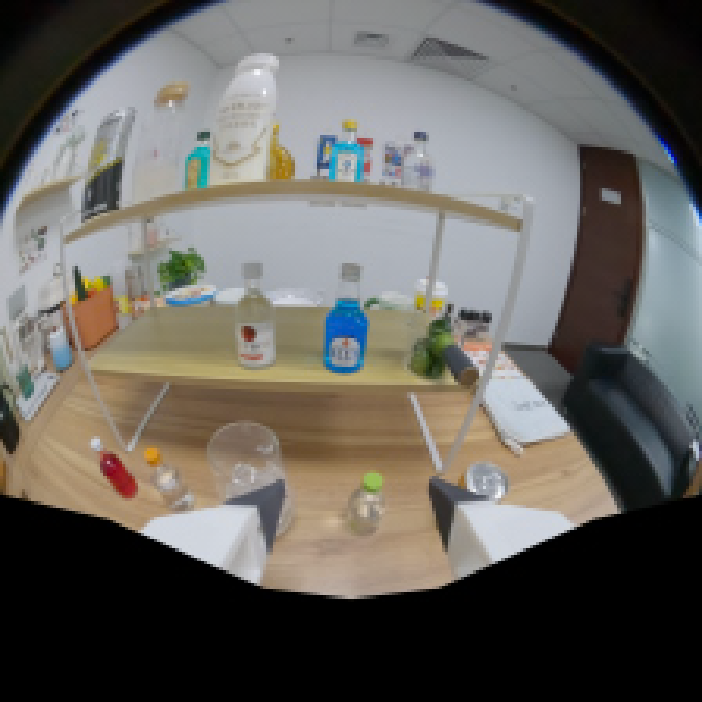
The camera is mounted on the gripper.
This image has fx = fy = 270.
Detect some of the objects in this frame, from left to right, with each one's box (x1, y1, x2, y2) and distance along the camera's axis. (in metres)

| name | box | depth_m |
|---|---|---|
| two-tier shelf rack | [60, 179, 533, 470] | 0.277 |
| bottle with orange cap | [144, 448, 194, 511] | 0.219 |
| green potted plant | [157, 248, 204, 291] | 1.216 |
| clear glass bowl | [207, 420, 295, 536] | 0.241 |
| clear liquor bottle | [235, 263, 276, 370] | 0.228 |
| clear liquor bottle | [323, 263, 367, 373] | 0.238 |
| clear liquor bottle | [329, 119, 364, 182] | 0.249 |
| small jar with green lid | [348, 473, 385, 533] | 0.226 |
| clear liquor bottle | [404, 132, 436, 191] | 0.254 |

